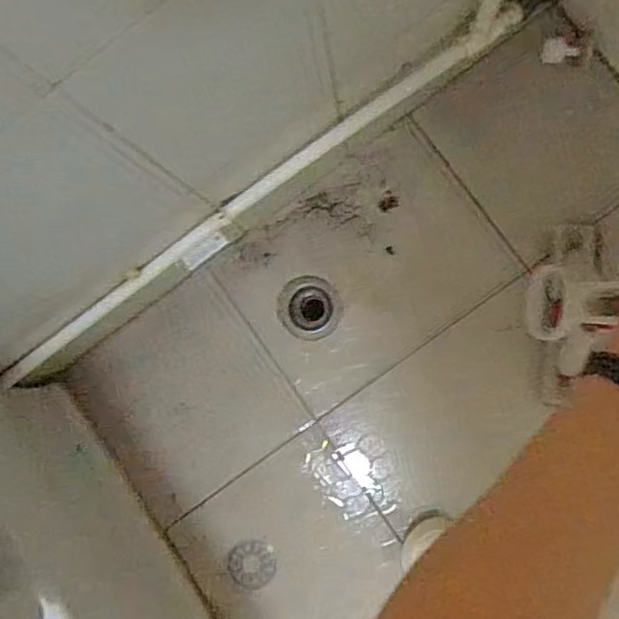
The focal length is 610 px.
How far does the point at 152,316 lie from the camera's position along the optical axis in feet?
3.268

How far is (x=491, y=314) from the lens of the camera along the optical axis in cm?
98.5

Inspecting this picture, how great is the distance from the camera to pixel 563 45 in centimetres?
91.2

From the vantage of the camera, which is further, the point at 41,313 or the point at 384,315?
the point at 384,315

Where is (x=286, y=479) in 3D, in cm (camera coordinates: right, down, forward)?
(-3.8, 27.2, 97.9)

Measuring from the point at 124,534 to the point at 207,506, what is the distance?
13.4 cm

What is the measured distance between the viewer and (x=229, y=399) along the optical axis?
0.992 m

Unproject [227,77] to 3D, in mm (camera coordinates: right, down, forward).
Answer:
(-100, -284, 750)

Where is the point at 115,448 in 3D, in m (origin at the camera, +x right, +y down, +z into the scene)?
(-0.313, 0.224, 0.984)

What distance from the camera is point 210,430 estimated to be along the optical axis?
992mm

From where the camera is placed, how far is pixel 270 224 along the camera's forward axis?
98.6 cm

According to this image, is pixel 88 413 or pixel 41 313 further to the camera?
pixel 88 413

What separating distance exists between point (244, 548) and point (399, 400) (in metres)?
0.344

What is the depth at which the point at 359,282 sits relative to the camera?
98.5cm

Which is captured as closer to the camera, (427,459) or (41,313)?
(41,313)

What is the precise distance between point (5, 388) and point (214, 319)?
0.320 metres

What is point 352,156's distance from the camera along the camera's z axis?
955 mm

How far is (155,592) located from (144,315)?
0.434 m

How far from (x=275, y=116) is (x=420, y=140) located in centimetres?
26.5

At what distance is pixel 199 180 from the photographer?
0.762 meters

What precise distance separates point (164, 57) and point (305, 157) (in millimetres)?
220
